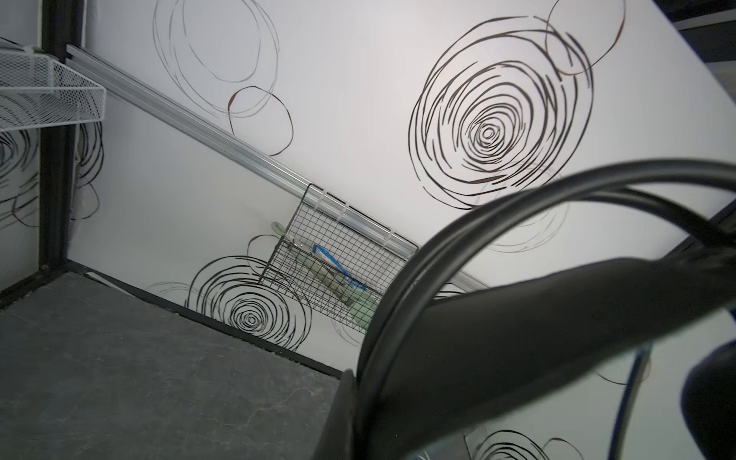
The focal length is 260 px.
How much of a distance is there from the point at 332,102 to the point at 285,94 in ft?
0.27

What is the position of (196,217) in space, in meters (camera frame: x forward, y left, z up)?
(0.570, 0.375, 0.035)

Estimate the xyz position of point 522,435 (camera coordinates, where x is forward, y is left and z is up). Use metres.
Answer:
(0.713, -0.438, -0.525)

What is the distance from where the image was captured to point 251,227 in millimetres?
581

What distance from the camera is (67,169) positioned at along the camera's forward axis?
48.7 cm

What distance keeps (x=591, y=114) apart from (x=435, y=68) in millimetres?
296

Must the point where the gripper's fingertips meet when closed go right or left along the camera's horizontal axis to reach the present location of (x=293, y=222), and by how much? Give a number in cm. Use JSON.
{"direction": "left", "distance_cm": 14.8}

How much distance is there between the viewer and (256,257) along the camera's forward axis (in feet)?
2.02

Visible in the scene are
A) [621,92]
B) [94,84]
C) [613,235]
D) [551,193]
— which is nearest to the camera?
[551,193]

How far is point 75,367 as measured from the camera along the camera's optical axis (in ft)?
1.47

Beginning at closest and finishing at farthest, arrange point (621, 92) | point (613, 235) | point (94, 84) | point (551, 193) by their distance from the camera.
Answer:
1. point (551, 193)
2. point (94, 84)
3. point (621, 92)
4. point (613, 235)

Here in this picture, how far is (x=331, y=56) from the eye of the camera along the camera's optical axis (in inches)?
16.99

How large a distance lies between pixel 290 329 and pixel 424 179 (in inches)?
20.08

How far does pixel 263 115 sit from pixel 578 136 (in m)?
0.59

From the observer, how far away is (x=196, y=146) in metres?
0.51

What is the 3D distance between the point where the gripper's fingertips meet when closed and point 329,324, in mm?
639

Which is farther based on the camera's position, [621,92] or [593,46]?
[621,92]

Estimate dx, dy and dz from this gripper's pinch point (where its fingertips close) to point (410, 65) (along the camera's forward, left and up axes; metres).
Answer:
(0.340, -0.078, 0.318)

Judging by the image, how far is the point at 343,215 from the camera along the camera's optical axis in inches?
20.26

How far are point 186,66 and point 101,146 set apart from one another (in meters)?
0.25

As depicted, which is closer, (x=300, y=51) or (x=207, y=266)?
(x=300, y=51)

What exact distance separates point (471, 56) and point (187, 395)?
78.1 cm

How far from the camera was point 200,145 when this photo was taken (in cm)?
50.5

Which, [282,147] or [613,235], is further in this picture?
[613,235]

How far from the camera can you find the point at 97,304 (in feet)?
1.76

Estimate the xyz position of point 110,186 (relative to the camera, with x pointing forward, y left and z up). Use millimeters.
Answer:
(543, 539, 94)

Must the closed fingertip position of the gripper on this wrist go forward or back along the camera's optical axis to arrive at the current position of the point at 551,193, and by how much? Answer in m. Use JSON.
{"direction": "back", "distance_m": 0.031}
